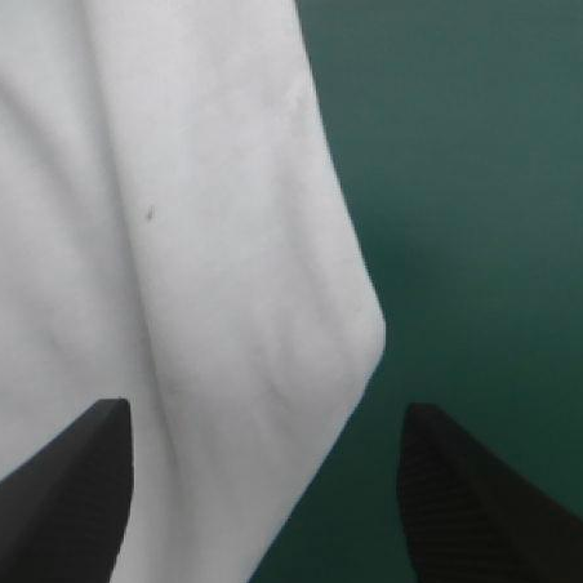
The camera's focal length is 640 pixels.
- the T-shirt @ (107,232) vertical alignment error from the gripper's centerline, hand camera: 1.2 in up.
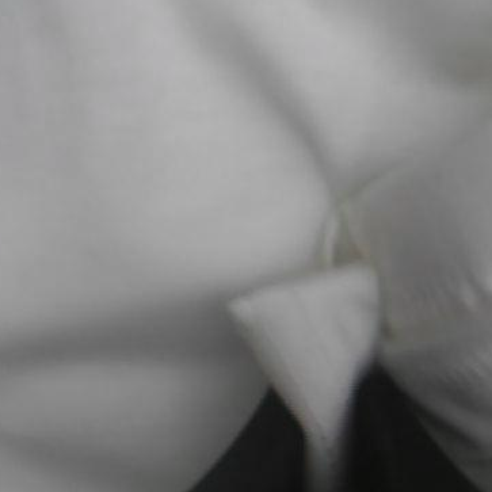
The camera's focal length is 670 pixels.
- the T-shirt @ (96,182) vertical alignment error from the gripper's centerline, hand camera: 1.6 in up.
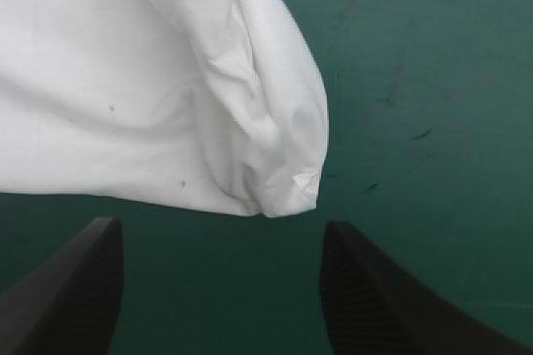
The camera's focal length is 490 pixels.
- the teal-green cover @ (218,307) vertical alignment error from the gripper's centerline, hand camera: 3.8 in down.
